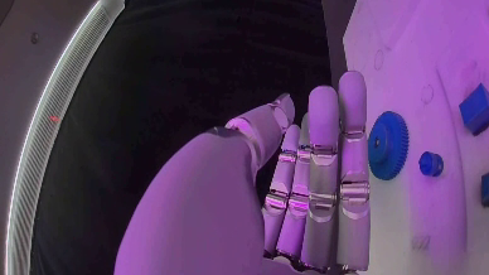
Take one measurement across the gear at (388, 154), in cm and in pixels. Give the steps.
Real span ≈ 5.6 cm
Endpoints: (388, 111), (388, 179)
Apparent span = 179 - 111 = 68 px
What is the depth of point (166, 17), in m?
0.916
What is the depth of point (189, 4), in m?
0.922
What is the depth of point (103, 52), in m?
0.926
